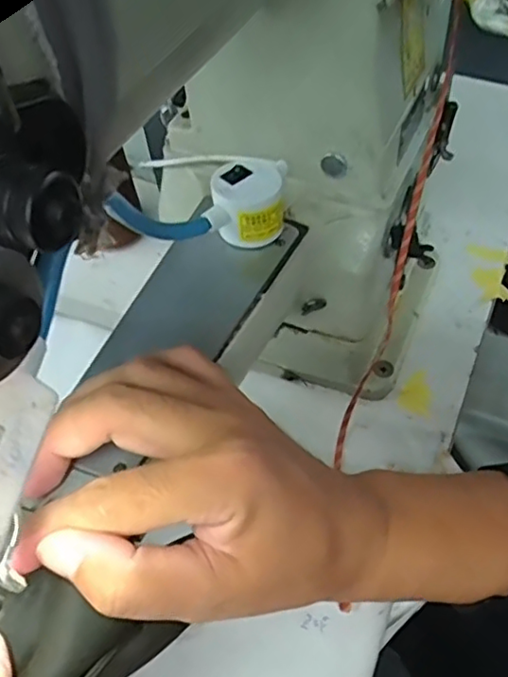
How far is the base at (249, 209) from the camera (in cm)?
32.7
